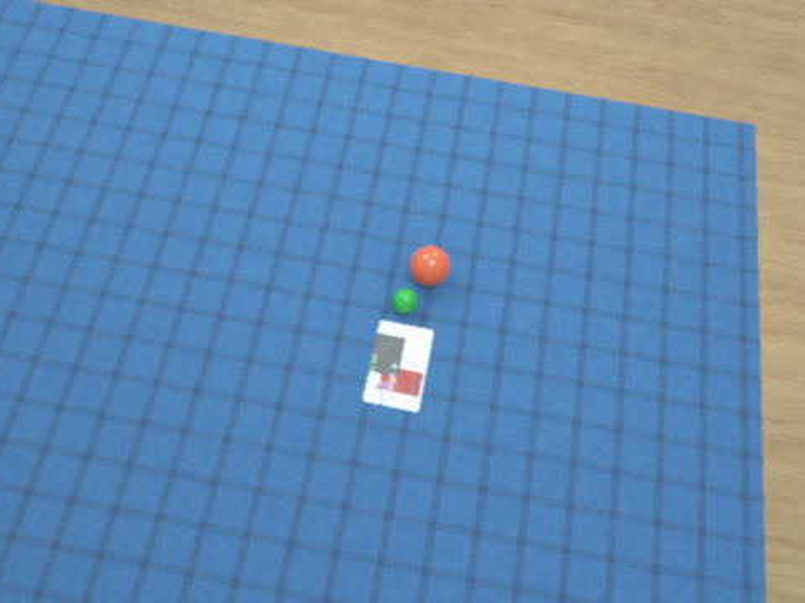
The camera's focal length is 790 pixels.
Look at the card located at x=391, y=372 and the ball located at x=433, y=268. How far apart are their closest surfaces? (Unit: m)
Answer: 0.04
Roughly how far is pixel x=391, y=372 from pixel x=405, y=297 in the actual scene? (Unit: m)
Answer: 0.08
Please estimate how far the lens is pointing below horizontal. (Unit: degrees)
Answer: 64
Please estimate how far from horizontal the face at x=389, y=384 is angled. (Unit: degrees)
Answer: 0
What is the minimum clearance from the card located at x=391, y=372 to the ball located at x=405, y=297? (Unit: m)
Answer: 0.01
